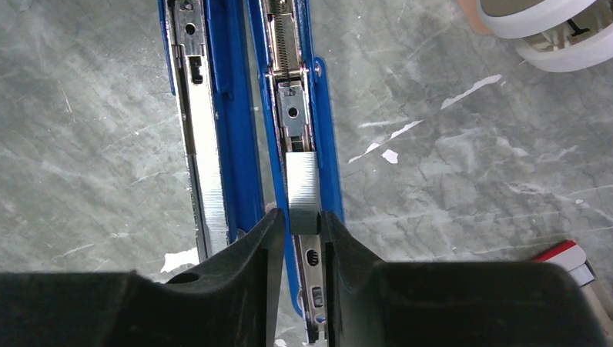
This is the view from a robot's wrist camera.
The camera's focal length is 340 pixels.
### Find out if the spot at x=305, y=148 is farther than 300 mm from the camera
Nope

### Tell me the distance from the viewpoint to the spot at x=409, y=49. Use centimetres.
It's roughly 15.4 cm from the lens.

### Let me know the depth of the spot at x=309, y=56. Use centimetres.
I'd estimate 13.6 cm.

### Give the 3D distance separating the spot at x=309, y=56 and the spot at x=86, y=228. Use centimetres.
~16.5 cm

